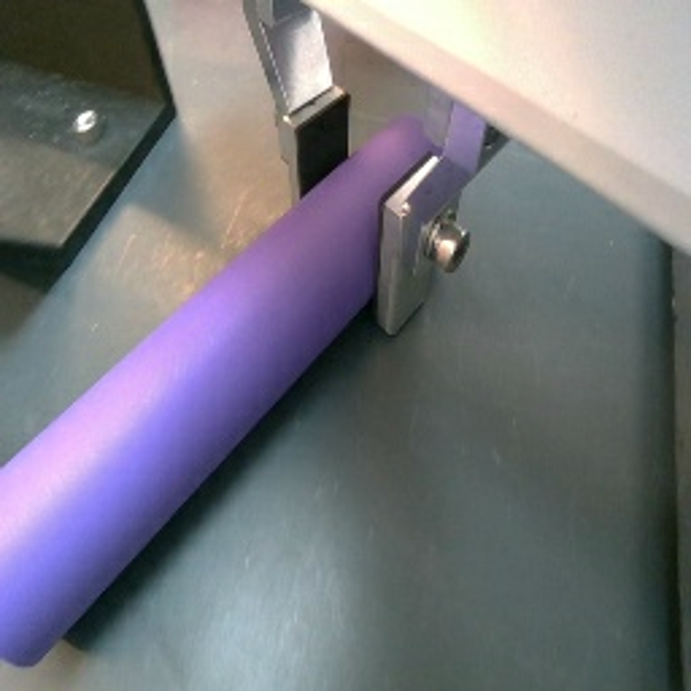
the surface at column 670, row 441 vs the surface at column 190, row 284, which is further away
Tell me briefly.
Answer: The surface at column 190, row 284, I'd say.
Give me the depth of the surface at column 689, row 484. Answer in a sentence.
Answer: I'd estimate 10.5 cm.
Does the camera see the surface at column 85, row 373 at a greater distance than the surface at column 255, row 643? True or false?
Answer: True.
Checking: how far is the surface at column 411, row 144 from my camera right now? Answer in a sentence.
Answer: The camera is 14.8 cm from the surface at column 411, row 144.
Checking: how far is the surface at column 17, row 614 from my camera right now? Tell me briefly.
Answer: Somewhere near 9.7 cm.
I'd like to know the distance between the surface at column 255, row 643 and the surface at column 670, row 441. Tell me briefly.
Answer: Roughly 12.3 cm.
